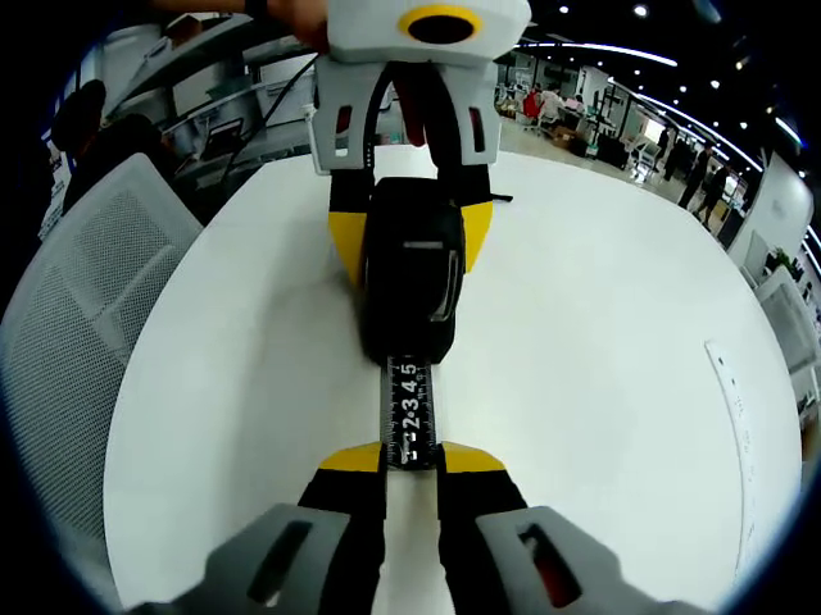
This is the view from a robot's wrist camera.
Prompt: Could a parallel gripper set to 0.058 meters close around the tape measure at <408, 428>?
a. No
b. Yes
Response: b

